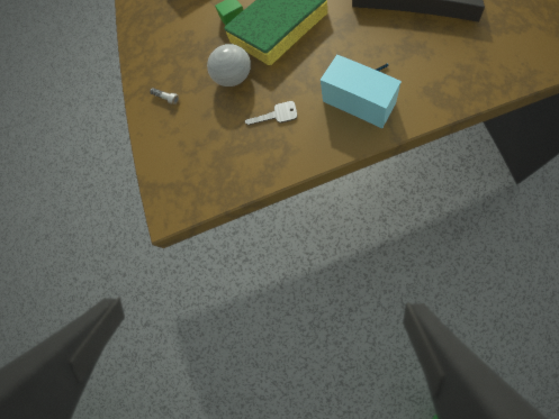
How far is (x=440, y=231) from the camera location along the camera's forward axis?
3.447 ft

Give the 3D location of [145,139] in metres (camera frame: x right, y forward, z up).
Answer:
(-0.152, 0.384, 0.079)

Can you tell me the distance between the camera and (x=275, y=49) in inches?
14.24

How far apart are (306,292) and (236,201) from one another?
78.9cm

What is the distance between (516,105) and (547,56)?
0.299 feet

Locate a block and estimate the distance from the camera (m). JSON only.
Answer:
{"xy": [359, 90], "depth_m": 0.309}

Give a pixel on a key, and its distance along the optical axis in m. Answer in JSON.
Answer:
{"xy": [278, 114], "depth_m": 0.358}

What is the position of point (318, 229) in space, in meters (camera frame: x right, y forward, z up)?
(0.123, 1.121, -0.064)

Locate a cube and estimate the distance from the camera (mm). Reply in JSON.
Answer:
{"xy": [228, 9], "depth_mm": 381}

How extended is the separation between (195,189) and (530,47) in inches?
16.94

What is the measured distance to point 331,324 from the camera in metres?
1.043

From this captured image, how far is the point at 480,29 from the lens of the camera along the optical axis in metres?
0.349

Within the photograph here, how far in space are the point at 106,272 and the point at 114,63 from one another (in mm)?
960

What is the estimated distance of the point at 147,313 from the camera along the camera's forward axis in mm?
1150

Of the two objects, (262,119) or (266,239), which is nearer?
(262,119)

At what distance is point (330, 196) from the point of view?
1141 millimetres

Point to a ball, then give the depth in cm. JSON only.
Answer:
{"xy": [228, 65], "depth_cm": 34.0}

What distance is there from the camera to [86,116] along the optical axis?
142.2 cm

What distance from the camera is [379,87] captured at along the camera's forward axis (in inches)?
12.08

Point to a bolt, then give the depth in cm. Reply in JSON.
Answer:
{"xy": [165, 96], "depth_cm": 38.2}

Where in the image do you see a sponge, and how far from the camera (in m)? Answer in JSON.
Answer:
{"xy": [277, 20], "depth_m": 0.360}
